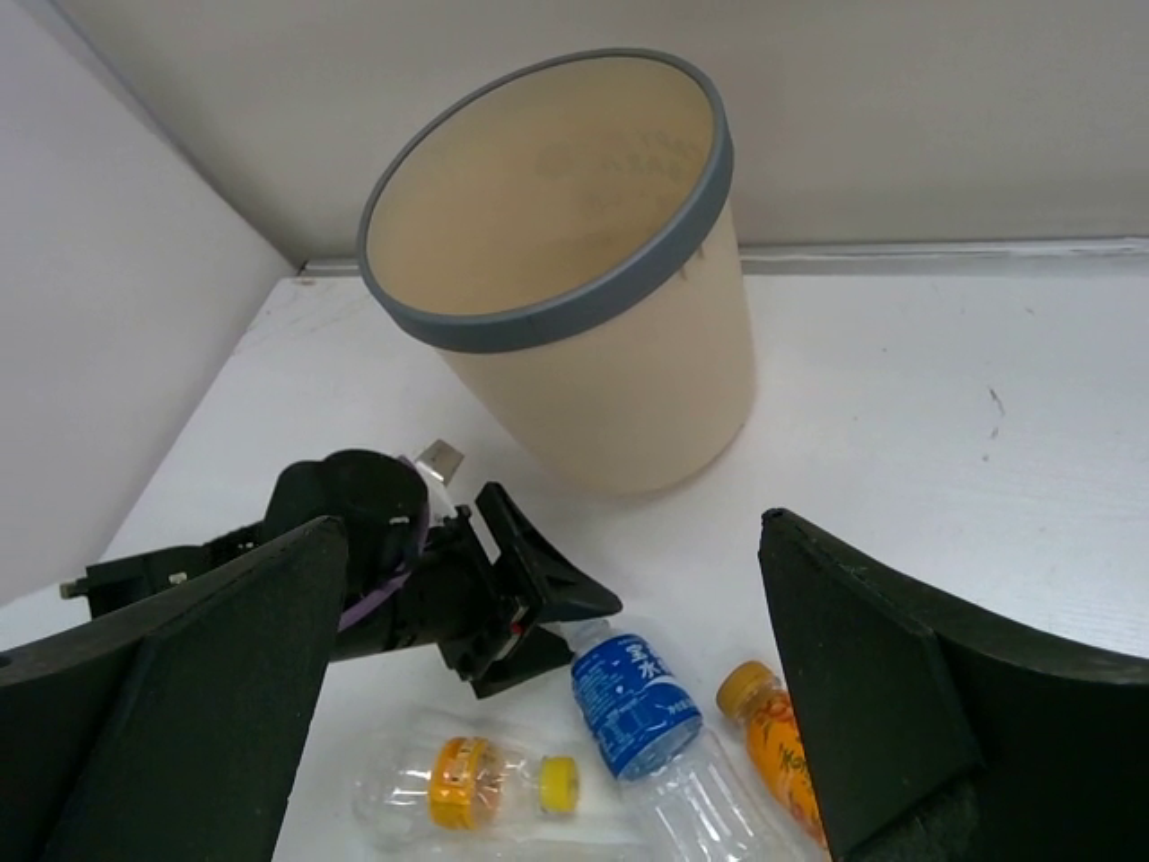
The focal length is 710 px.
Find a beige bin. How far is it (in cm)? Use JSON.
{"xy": [548, 234], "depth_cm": 58.7}
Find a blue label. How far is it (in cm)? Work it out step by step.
Pixel: (640, 717)
Endpoints: (593, 648), (668, 760)
Apparent span = √((668 - 593)² + (760 - 648)²) = 135 px
Actual span ≈ 8.0 cm
Depth = focal length · actual span / apparent span = 710 · 8.0 / 135 = 42.1 cm
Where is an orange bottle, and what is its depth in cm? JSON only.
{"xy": [751, 695], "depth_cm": 42.4}
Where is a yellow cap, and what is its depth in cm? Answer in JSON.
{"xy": [561, 771], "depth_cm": 45.0}
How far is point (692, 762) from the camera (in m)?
0.438
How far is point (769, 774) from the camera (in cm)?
39.7
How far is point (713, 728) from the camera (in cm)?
46.1
